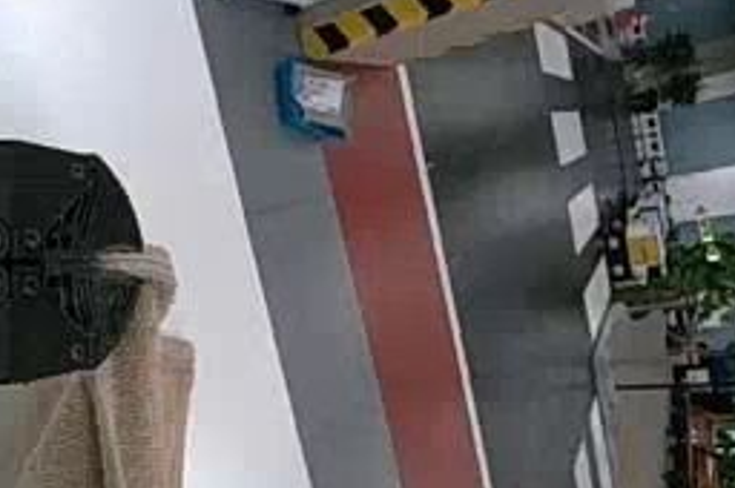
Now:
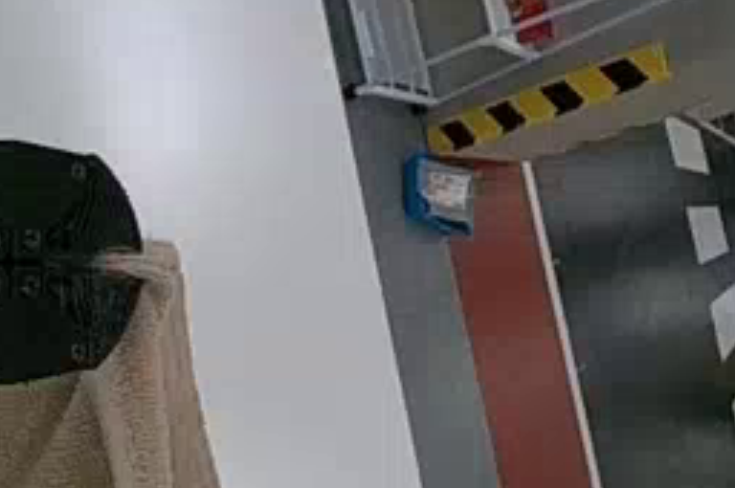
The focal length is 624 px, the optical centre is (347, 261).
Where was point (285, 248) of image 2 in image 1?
[139, 160]
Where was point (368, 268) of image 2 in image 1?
[227, 178]
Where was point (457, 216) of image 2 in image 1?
[332, 122]
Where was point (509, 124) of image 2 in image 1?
[382, 28]
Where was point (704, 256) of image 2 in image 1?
[564, 159]
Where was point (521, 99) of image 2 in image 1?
[393, 2]
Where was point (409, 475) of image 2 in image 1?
[272, 369]
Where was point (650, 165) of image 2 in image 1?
[518, 70]
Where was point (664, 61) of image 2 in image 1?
out of view
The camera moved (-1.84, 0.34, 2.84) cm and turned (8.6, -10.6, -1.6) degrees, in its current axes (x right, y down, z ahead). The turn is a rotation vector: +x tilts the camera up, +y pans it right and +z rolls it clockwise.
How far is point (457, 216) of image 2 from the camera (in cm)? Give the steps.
Same point in image 1: (332, 122)
Lens distortion: small
Without the rotation = (332, 122) rotated by (-8.6, 10.6, 1.6) degrees = (450, 218)
Disparity in x = 450 − 457 = -7 px, too small to triangulate
Depth by eye ≈ 207.8 cm
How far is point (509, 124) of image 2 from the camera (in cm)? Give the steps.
Same point in image 1: (382, 28)
Lens distortion: small
Without the rotation = (382, 28) rotated by (-8.6, 10.6, 1.6) degrees = (502, 128)
Disparity in x = 502 − 509 = -7 px, too small to triangulate
Depth by eye ≈ 206.4 cm
